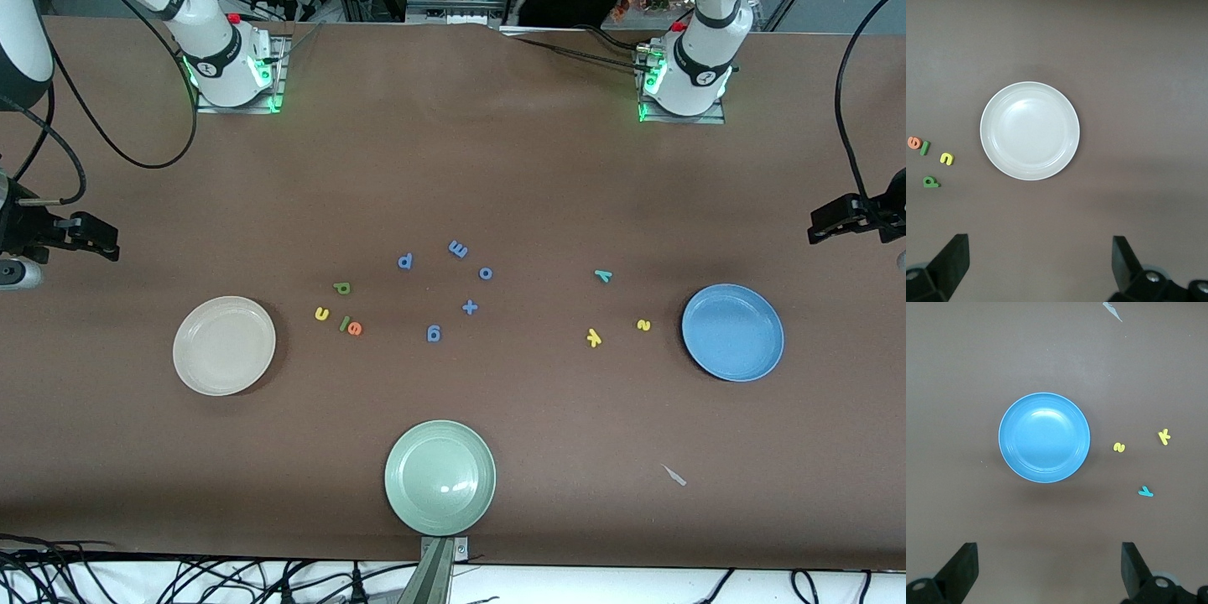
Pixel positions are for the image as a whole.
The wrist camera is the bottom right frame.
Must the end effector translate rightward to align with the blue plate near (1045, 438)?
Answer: No
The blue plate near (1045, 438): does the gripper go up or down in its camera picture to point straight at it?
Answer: Up
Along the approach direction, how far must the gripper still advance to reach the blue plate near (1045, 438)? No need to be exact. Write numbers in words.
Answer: Thirty-nine centimetres
